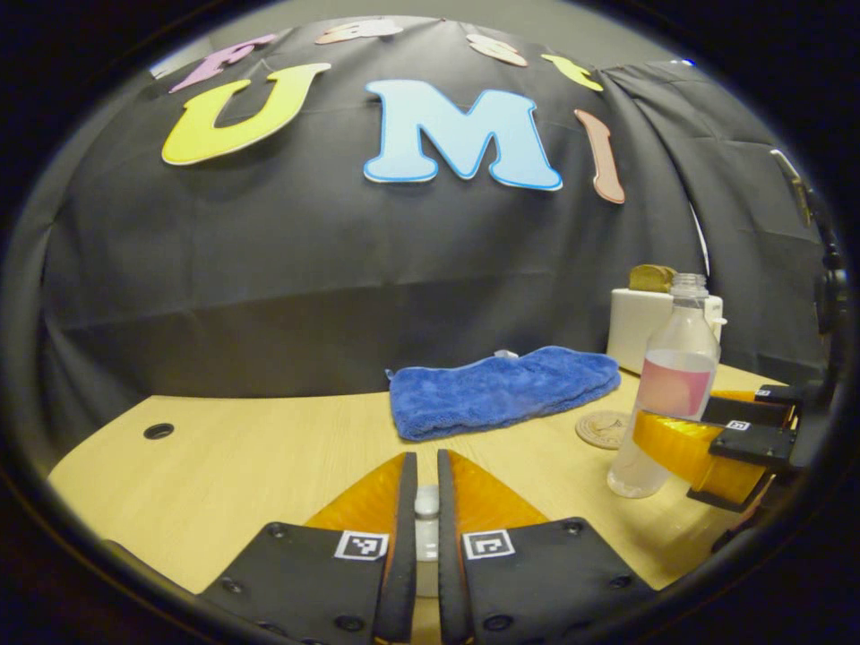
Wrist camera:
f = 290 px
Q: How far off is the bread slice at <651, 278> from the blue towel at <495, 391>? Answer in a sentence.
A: It's about 36.7 cm.
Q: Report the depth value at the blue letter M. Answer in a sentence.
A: That's 39.7 cm.
